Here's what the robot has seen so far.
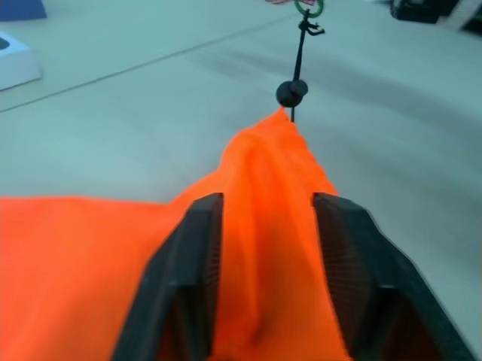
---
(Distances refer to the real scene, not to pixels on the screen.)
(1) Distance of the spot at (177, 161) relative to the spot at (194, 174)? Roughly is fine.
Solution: 2 cm
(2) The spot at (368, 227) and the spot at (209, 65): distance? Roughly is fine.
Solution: 30 cm
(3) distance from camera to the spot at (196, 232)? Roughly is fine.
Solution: 7 cm
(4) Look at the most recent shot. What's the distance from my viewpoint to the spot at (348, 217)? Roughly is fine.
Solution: 8 cm
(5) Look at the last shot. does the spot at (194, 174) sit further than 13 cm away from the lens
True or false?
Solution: True
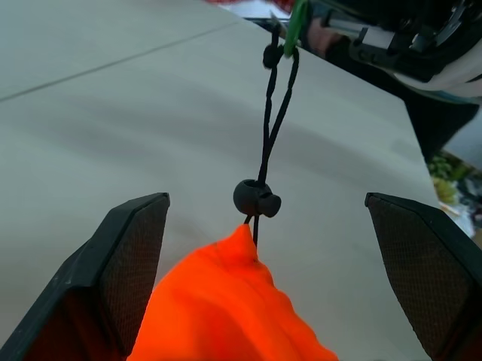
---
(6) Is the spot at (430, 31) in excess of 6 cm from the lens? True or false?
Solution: True
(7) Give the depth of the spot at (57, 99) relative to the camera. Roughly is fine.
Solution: 24 cm
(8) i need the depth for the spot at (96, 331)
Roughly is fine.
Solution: 6 cm
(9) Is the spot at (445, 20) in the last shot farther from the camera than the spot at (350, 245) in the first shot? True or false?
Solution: True
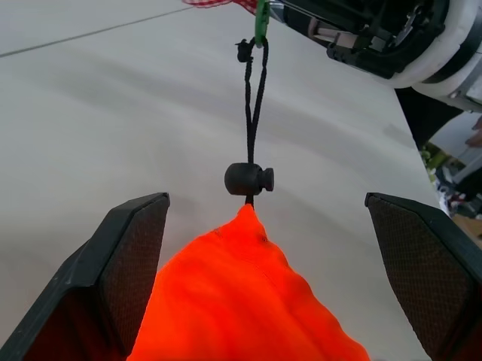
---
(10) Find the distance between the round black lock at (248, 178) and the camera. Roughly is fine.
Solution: 12 cm
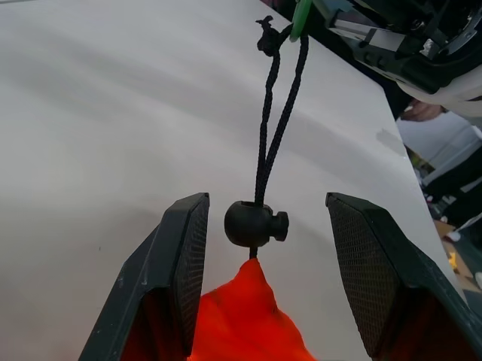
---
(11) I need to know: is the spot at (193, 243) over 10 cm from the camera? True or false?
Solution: False
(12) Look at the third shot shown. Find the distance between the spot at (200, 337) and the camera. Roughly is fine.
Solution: 11 cm
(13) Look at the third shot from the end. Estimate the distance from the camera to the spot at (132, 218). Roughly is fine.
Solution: 7 cm
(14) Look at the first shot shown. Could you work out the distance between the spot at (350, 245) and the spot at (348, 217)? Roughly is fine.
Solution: 1 cm
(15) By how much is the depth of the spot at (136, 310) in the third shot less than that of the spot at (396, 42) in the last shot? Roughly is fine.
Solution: 5 cm
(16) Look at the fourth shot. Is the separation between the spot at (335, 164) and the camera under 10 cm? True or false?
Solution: False
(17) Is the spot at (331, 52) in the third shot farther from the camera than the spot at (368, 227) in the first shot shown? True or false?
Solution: True
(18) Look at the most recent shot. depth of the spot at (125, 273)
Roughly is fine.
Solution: 7 cm
